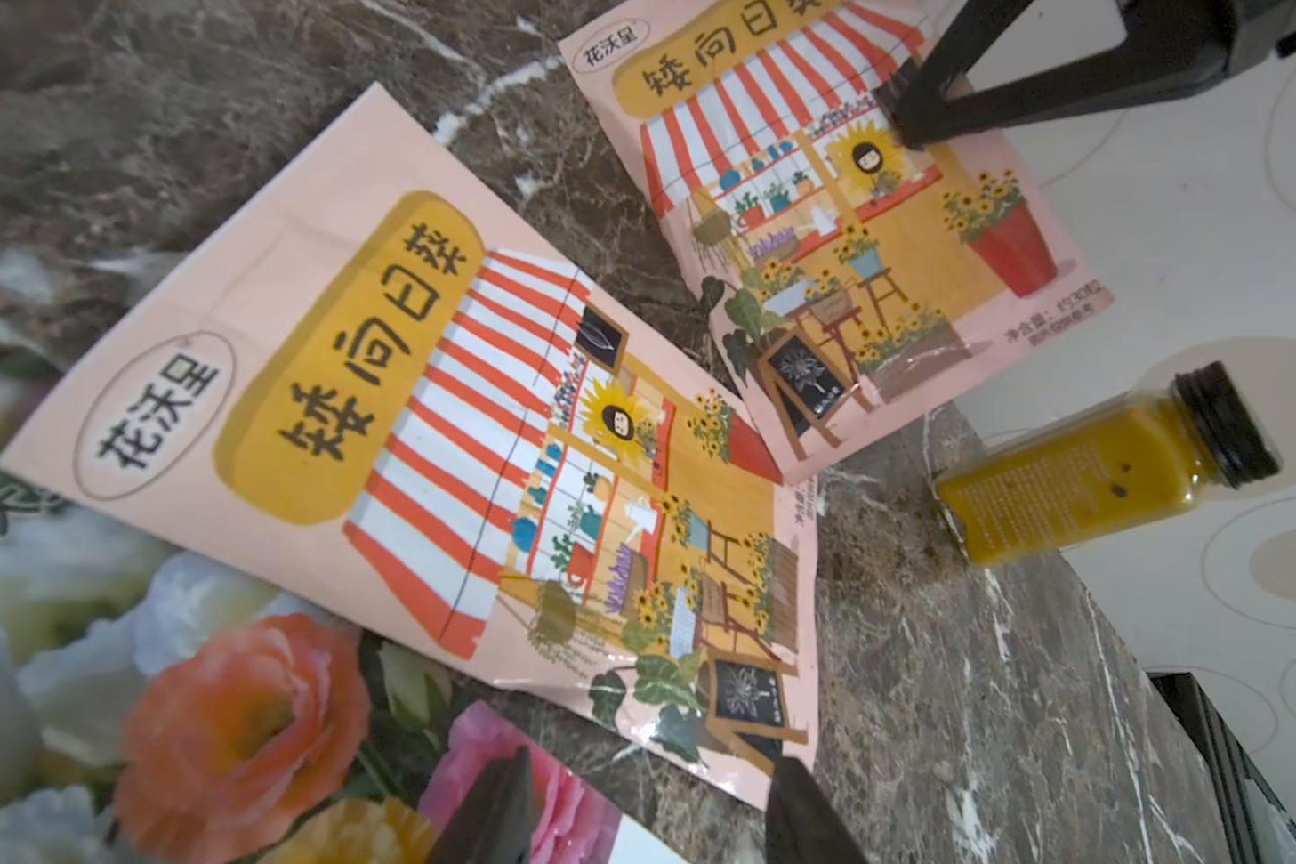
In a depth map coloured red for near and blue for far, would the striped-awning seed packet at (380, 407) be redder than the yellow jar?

Yes

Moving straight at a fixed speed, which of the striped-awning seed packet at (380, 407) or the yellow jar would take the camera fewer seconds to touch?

The striped-awning seed packet

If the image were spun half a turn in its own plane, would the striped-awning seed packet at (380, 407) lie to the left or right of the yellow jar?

Right

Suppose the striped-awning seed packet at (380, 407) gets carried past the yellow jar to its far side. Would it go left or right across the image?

Right

